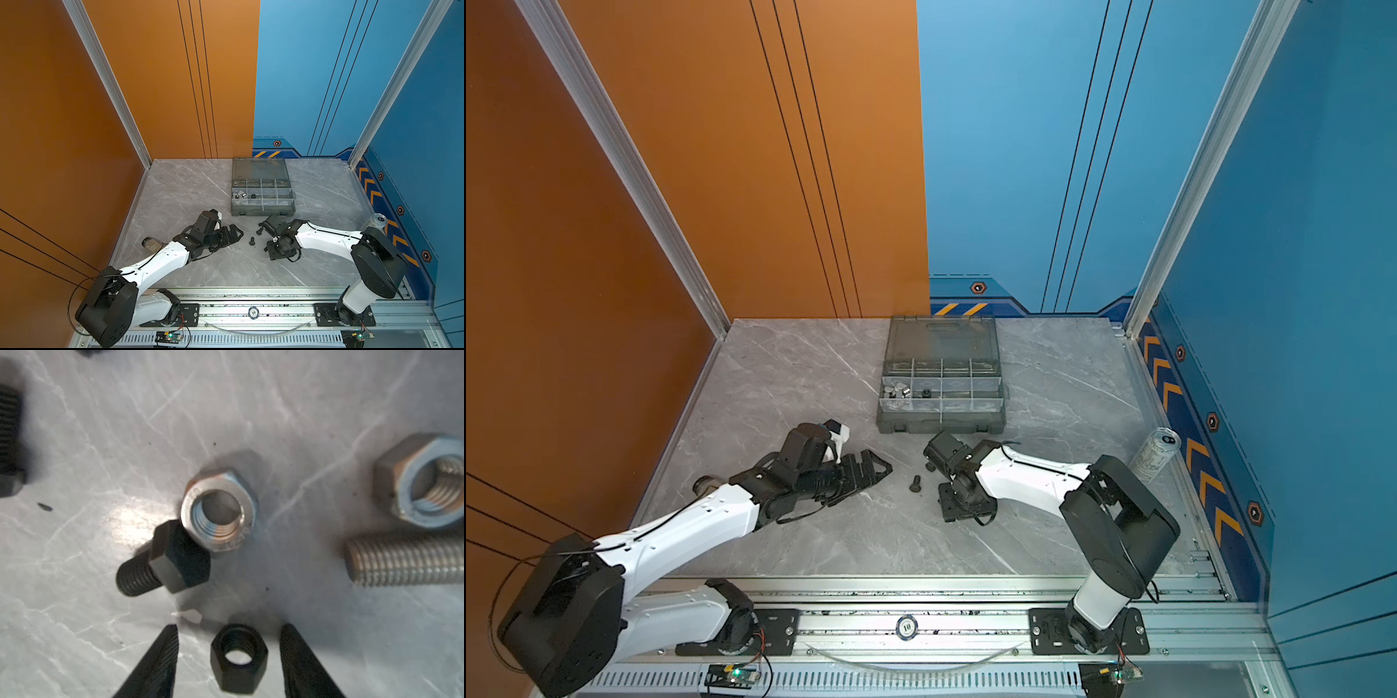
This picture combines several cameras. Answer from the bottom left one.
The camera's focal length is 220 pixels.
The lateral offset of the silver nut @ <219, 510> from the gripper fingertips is 0.1 inches to the left.
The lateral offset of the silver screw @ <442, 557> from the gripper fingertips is 2.5 inches to the right.
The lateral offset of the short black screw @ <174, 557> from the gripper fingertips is 0.6 inches to the left.
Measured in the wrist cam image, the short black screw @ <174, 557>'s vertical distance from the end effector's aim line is 1.8 inches up.
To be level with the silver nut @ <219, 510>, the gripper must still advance 0.4 inches.
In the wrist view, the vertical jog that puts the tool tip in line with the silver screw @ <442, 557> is 1.9 inches up.
